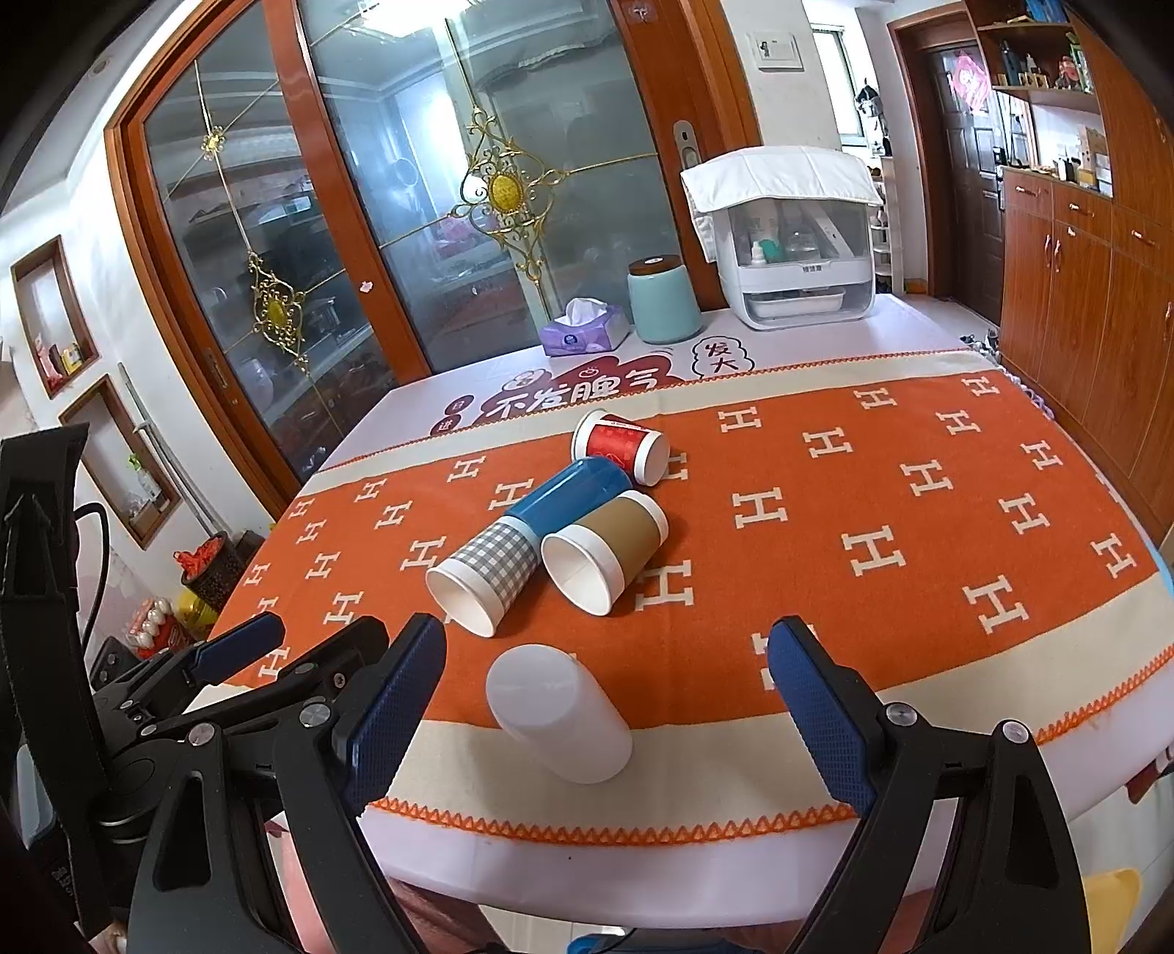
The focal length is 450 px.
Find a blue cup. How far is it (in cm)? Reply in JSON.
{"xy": [580, 488], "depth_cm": 39.9}
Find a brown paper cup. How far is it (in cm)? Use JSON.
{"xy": [593, 558], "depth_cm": 31.5}
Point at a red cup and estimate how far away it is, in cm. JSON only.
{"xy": [629, 445], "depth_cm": 43.2}
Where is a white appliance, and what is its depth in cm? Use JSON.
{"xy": [780, 216], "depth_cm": 57.8}
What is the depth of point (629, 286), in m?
0.71
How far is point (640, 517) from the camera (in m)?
0.36
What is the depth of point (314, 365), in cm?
113.9
